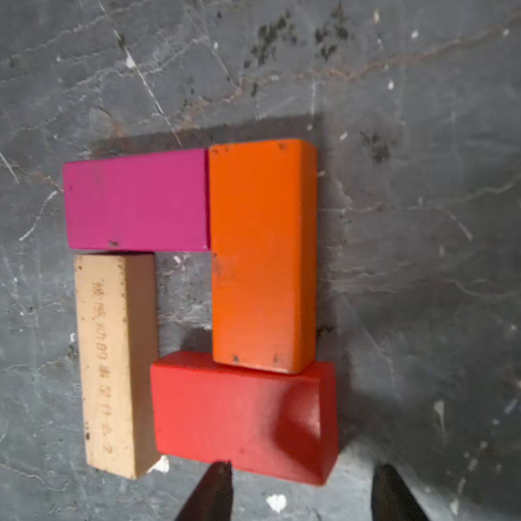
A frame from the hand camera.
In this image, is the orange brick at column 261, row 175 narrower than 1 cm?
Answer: No.
